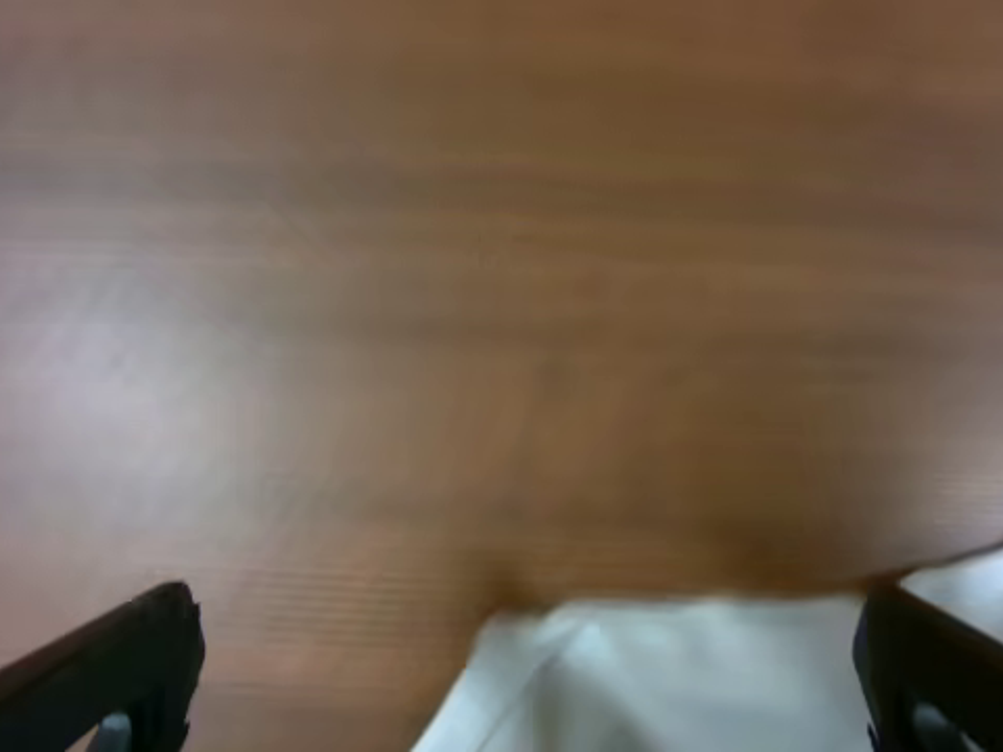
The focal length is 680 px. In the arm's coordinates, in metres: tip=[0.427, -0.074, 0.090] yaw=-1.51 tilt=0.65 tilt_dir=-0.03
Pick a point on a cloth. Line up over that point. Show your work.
Cloth: at (715, 675)
Going straight down, the gripper lands at: (504, 564)
Gap right in the picture: about 0.061 m
Gap up in the picture: about -0.032 m
Picture right, in the arm's axes = (cos(yaw), sin(yaw)) = (cos(-1.51), sin(-1.51)) = (0.061, -0.998)
Picture up, in the arm's axes = (-sin(yaw), cos(yaw)) = (0.998, 0.061)
Move = gap right * picture right + gap up * picture up = 0.061 * (0.061, -0.998) + (-0.032) * (0.998, 0.061) = (-0.028, -0.063) m
Target = tip + move = (0.427, -0.074) + (-0.028, -0.063) = (0.399, -0.137) m
Length of the move = sqrt((-0.028)^2 + (-0.063)^2) = 0.069 m
Lined up before moving (within 0.02 m)? 0.069 >= 0.02, so no
